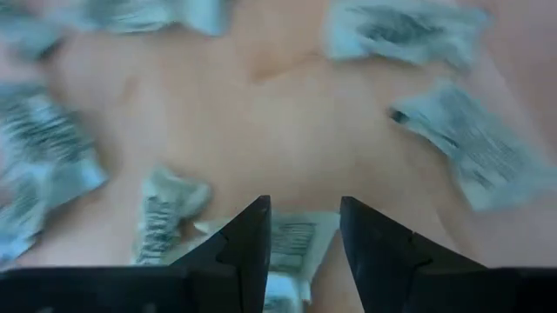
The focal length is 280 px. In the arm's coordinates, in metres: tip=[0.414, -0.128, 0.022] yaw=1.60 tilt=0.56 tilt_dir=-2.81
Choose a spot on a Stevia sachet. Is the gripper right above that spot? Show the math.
Stevia sachet: at (291, 243)
Going straight down, the gripper lands at: (308, 208)
Error right in the image ≈ -0.007 m
Error up in the image ≈ -0.014 m
Image right, in the arm's axes = (cos(yaw), sin(yaw)) = (cos(1.60), sin(1.60)) = (-0.029, 1.000)
Image up, in the arm's axes = (-sin(yaw), cos(yaw)) = (-1.000, -0.029)
Move = error right × image right + error up × image up = -0.007 × (-0.029, 1.000) + (-0.014) × (-1.000, -0.029) = (0.014, -0.007) m
Goal = tip + move = (0.414, -0.128) + (0.014, -0.007) = (0.428, -0.135) m
Distance to move = √(0.014² + (-0.007)²) = 0.016 m
Lined up (within 0.02 m)? 0.016 < 0.02, so yes
